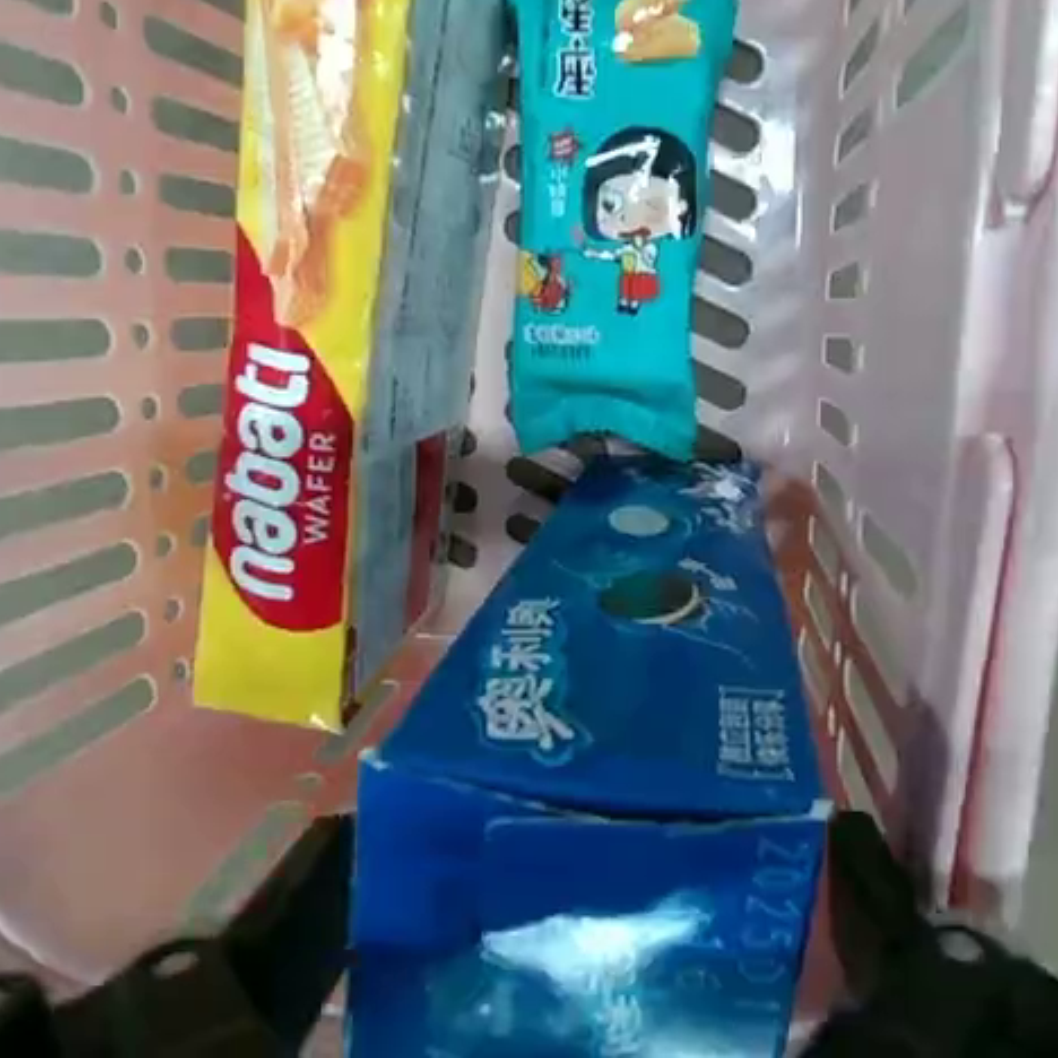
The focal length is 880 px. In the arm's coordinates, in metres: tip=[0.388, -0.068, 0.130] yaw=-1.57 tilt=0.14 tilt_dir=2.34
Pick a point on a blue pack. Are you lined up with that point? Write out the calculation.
Blue pack: pixel (577, 946)
Spot straight below the gripper: (601, 826)
Error right in the image ≈ 0.005 m, ignoring height (the point only appears left of the landing spot because of the viewpoint)
Error up in the image ≈ 0.016 m, ignoring height (the point only appears below the landing spot because of the viewpoint)
Image right, in the arm's axes = (cos(yaw), sin(yaw)) = (cos(-1.57), sin(-1.57)) = (0.001, -1.000)
Image up, in the arm's axes = (-sin(yaw), cos(yaw)) = (1.000, 0.001)
Move = error right * image right + error up * image up = 0.005 * (0.001, -1.000) + 0.016 * (1.000, 0.001) = (0.016, -0.005) m
Goal = tip + move = (0.388, -0.068) + (0.016, -0.005) = (0.404, -0.073) m
Length of the move = sqrt(0.016^2 + (-0.005)^2) = 0.017 m
Lined up (within 0.02 m)? 0.017 < 0.02, so yes
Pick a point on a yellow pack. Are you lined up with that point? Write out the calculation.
Yellow pack: pixel (288, 460)
Spot straight below the gripper: (601, 826)
Error right in the image ≈ -0.069 m
Error up in the image ≈ 0.061 m
Image right, in the arm's axes = (cos(yaw), sin(yaw)) = (cos(-1.57), sin(-1.57)) = (0.001, -1.000)
Image up, in the arm's axes = (-sin(yaw), cos(yaw)) = (1.000, 0.001)
Move = error right * image right + error up * image up = -0.069 * (0.001, -1.000) + 0.061 * (1.000, 0.001) = (0.061, 0.069) m
Goal = tip + move = (0.388, -0.068) + (0.061, 0.069) = (0.449, 0.001) m
Length of the move = sqrt(0.061^2 + 0.069^2) = 0.092 m
Lined up (within 0.02 m)? 0.092 >= 0.02, so no
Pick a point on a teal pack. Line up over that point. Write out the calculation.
Teal pack: pixel (609, 310)
Spot straight below the gripper: (601, 826)
Error right in the image ≈ -0.011 m
Error up in the image ≈ 0.092 m
Image right, in the arm's axes = (cos(yaw), sin(yaw)) = (cos(-1.57), sin(-1.57)) = (0.001, -1.000)
Image up, in the arm's axes = (-sin(yaw), cos(yaw)) = (1.000, 0.001)
Move = error right * image right + error up * image up = -0.011 * (0.001, -1.000) + 0.092 * (1.000, 0.001) = (0.092, 0.011) m
Goal = tip + move = (0.388, -0.068) + (0.092, 0.011) = (0.480, -0.057) m
Length of the move = sqrt(0.092^2 + 0.011^2) = 0.093 m
Already lined up (within 0.02 m)? 0.093 >= 0.02, so no
